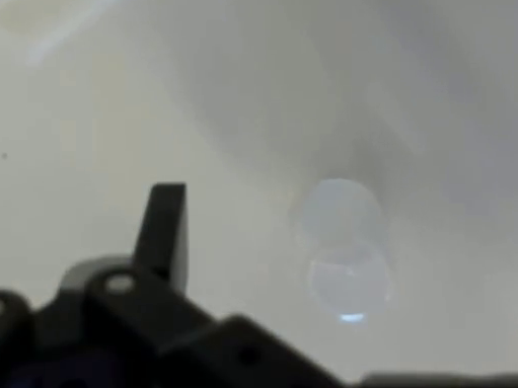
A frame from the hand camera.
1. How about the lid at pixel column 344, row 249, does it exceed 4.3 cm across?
No.
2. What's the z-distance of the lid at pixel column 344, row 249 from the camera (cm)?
19.9 cm.
